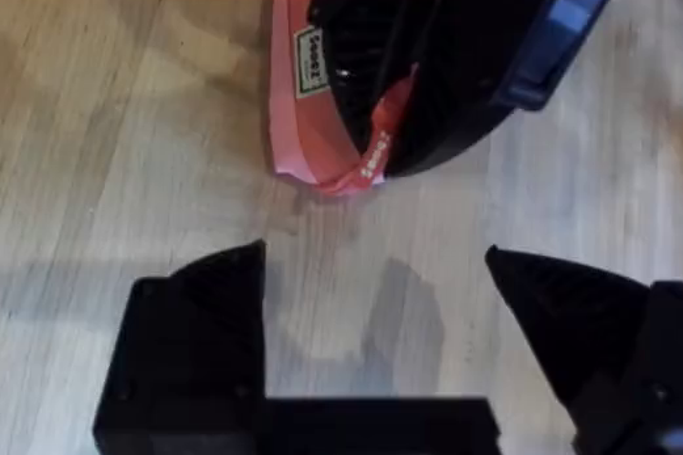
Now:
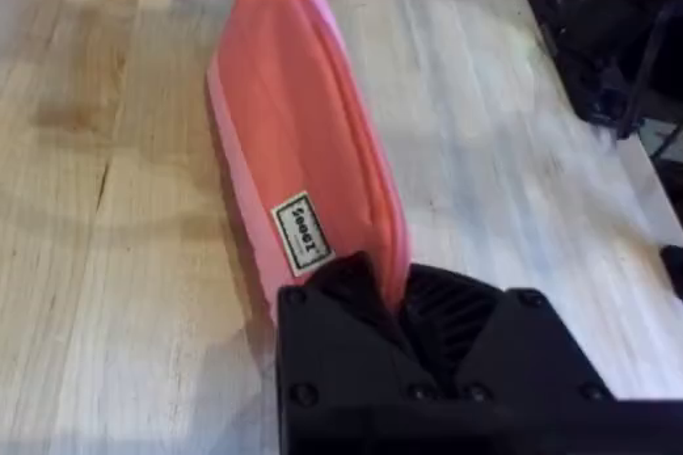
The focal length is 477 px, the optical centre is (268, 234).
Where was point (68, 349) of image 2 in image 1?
[124, 117]
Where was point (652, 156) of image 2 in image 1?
out of view
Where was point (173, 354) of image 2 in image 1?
[209, 140]
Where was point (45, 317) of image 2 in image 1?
[107, 88]
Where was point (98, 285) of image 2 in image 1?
[154, 69]
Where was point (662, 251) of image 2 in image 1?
out of view
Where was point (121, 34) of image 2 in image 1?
out of view
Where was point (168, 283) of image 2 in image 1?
[213, 80]
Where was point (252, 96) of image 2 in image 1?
out of view
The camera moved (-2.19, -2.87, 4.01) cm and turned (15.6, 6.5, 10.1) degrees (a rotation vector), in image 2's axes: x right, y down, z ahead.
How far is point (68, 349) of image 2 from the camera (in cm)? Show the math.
Same point in image 1: (124, 117)
Lens distortion: small
With the camera's turn undone = (124, 117) rotated by (-15.6, -6.5, -10.1) degrees = (59, 279)
Shift in y = 279 - 349 = -70 px
Pixels from centre = 279 - 234 = 45 px
Depth = (focal length × move down - pixels from centre × move ahead) / shift = (477 × (-2.87) - 45 × 4.01) / (-70) = (-1368.99 - 180.45) / (-70) = -1549.44 / (-70) = 22.1 cm
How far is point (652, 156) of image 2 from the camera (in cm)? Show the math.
Same point in image 1: out of view, so can't triangulate
Depth by eye ≈ 43.1 cm
